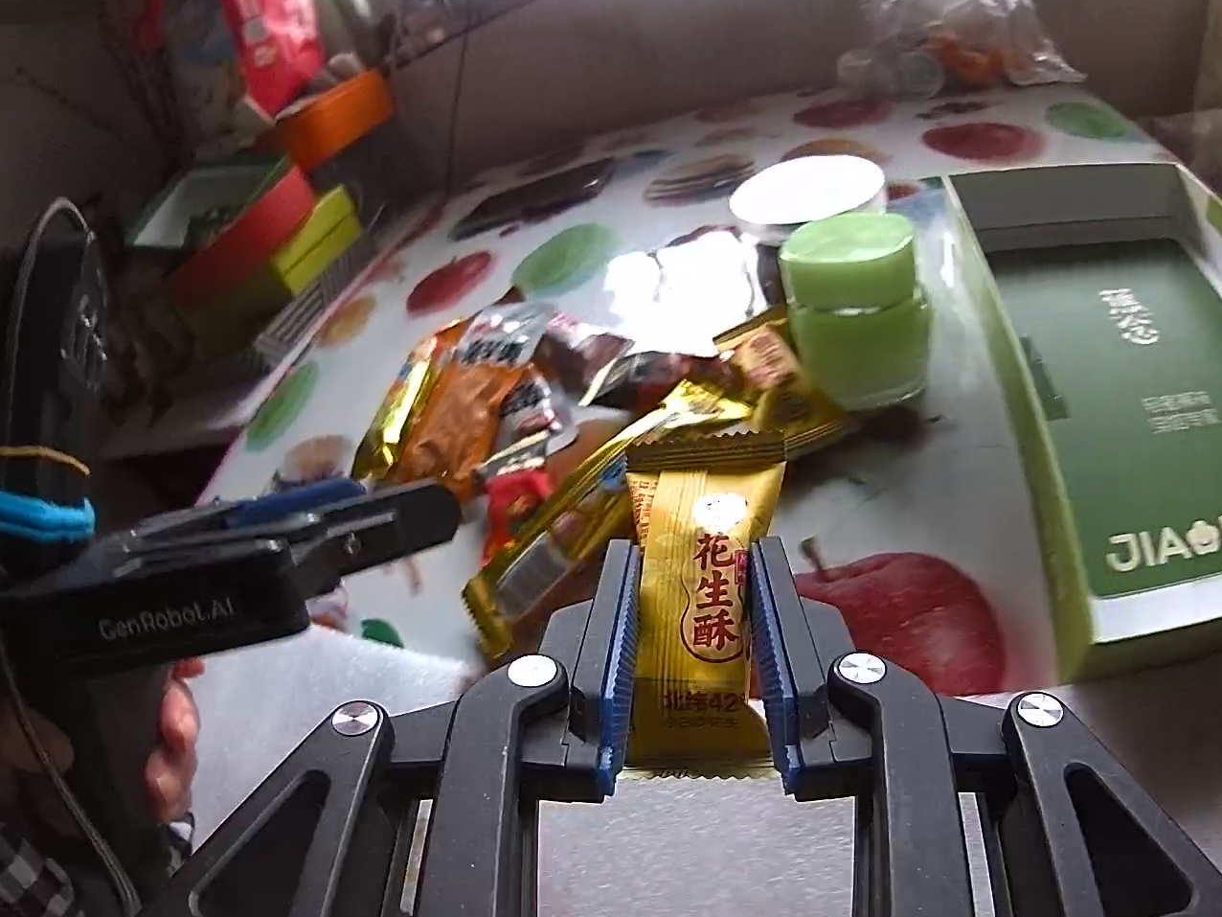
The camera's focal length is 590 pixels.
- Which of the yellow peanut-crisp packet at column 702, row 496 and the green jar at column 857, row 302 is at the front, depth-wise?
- The yellow peanut-crisp packet
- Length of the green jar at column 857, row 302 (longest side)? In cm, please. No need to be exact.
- Approximately 7 cm
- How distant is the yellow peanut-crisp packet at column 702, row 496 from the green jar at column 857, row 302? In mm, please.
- Approximately 97 mm
